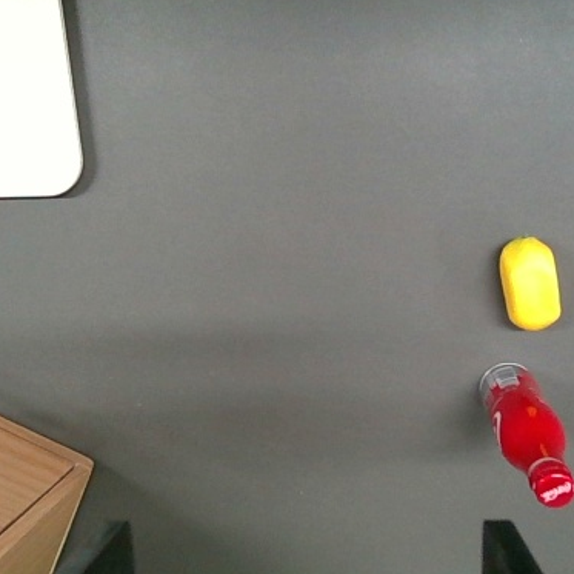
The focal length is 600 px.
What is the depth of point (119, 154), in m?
0.53
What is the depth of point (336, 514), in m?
0.62
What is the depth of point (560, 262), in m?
0.53
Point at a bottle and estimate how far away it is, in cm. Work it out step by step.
Position in the image: (531, 436)
Edge pixels: (500, 450), (560, 420)
Size in pixels = sqrt((560 - 500)**2 + (450 - 420)**2) = 67 px
Actual size ~ 5.1 cm
Distance from the camera = focal length * actual size / size in pixels = 600 * 5.1 / 67 = 45.7 cm
